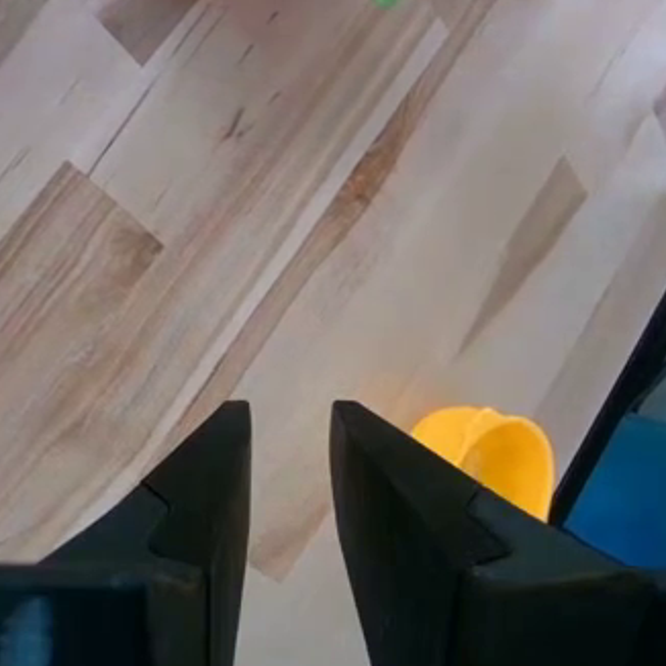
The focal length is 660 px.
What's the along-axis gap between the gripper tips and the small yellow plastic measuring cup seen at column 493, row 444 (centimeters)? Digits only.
15.8

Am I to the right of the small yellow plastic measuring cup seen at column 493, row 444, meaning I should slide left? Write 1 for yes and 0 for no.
0

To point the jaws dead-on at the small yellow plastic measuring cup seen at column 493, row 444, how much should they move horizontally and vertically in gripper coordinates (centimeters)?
right: 10.2 / down: 9.6

